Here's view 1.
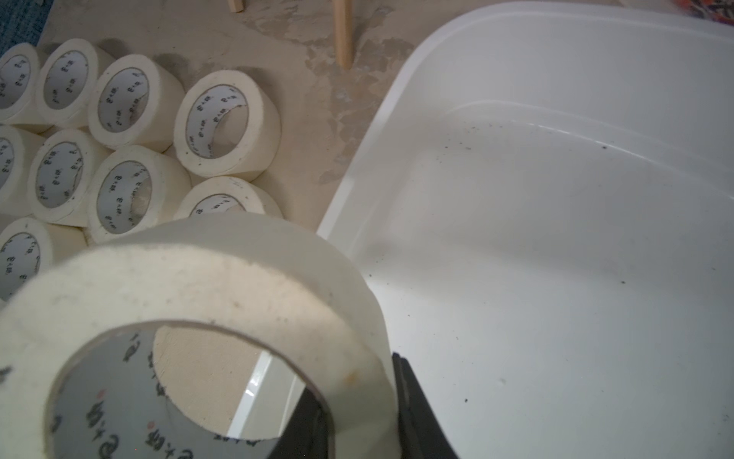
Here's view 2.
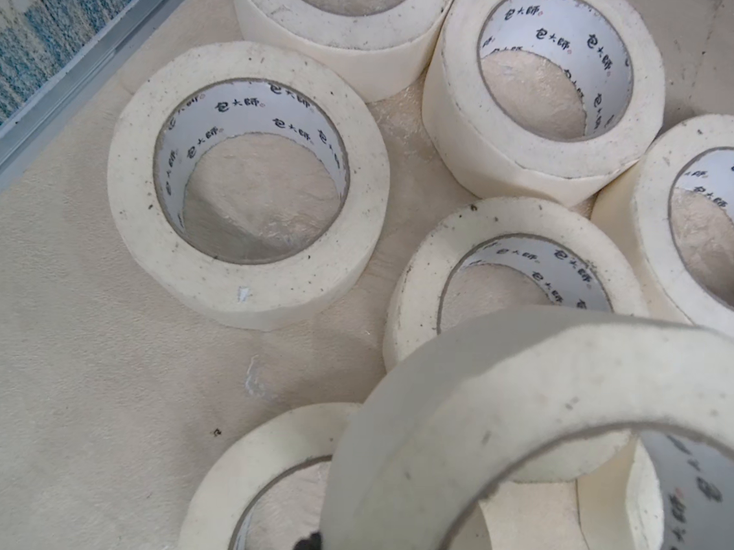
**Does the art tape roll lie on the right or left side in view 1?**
Left

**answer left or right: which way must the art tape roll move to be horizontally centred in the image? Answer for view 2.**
Right

